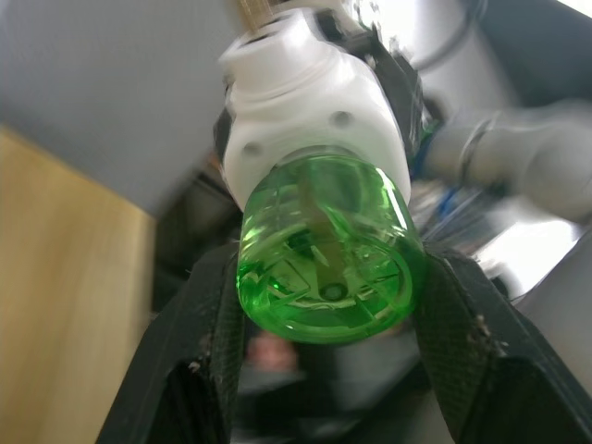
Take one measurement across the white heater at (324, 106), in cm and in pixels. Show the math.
Actual span ≈ 4.5 cm
Edge pixels: (229, 112), (387, 103)
Span in pixels = √((387 - 229)² + (112 - 103)²) = 158 px
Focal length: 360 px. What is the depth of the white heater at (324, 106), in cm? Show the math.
Distance from the camera = focal length · actual span / span in pixels = 360 · 4.5 / 158 = 10.3 cm
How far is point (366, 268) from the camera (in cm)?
7.8
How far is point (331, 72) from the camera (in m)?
0.10
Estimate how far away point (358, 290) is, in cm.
8.1
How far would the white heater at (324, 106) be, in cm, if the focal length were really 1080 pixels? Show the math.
Distance from the camera = focal length · actual span / span in pixels = 1080 · 4.5 / 158 = 30.8 cm
